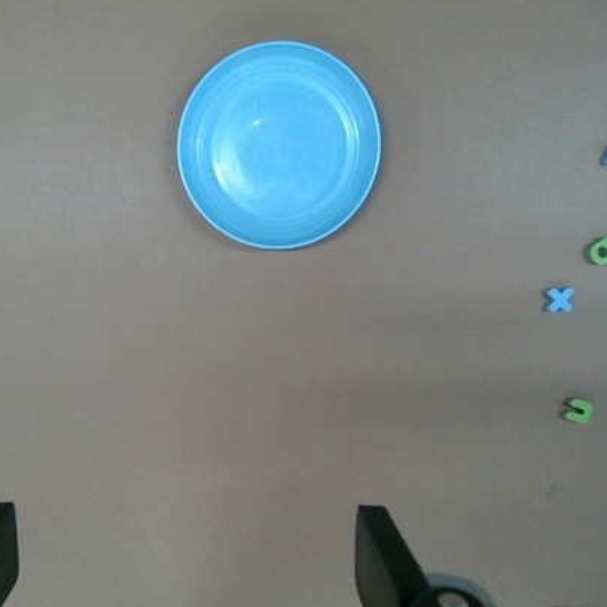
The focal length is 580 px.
camera depth of the blue plate ... 58.5 cm.
the blue plate width, estimated ... 19.9 cm.
